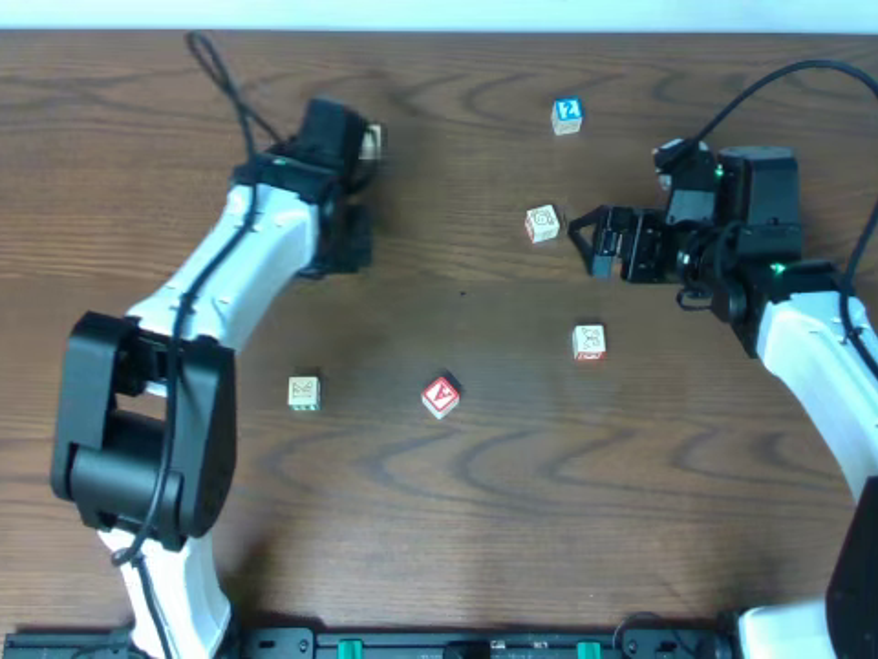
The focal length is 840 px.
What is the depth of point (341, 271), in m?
0.85
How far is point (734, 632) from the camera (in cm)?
69.0
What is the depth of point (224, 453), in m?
0.53
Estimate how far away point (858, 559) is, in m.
0.46
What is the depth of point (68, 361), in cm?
48.0
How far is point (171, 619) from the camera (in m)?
0.61
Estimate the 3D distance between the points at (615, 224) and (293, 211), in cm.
29.9
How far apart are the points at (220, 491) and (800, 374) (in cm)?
39.1
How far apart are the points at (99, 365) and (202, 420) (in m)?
0.07
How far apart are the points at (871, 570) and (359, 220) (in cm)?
55.2
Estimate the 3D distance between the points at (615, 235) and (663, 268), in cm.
5.2
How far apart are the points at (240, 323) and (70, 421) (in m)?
0.12
